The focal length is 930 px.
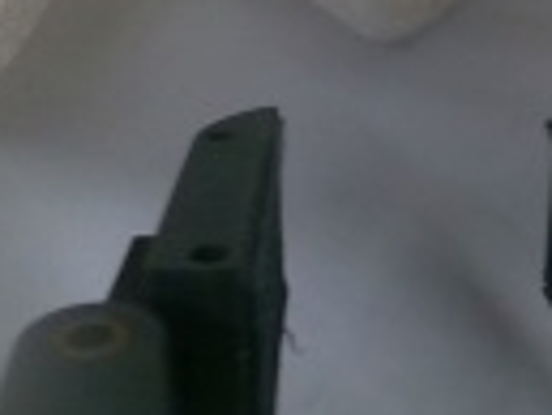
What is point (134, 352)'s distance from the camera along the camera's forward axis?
6.6 cm

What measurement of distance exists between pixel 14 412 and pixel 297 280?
72 mm

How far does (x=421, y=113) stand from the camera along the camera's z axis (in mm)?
140

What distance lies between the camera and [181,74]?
147 millimetres

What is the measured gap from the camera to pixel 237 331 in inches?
2.85

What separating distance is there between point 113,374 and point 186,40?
0.308ft

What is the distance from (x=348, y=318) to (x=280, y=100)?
0.121ft

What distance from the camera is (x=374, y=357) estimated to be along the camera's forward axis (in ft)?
0.41

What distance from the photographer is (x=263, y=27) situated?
0.15 m

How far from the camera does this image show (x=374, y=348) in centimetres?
12.5

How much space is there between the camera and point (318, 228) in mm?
133

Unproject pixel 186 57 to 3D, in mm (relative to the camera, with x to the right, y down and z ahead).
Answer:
(-14, -24, 149)

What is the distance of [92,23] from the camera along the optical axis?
0.15m

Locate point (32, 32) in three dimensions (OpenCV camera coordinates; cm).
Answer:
(-3.9, -2.9, 15.1)

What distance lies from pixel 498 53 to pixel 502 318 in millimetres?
44

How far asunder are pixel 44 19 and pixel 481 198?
77mm

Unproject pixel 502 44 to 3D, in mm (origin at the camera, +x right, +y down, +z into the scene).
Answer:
(36, -26, 145)
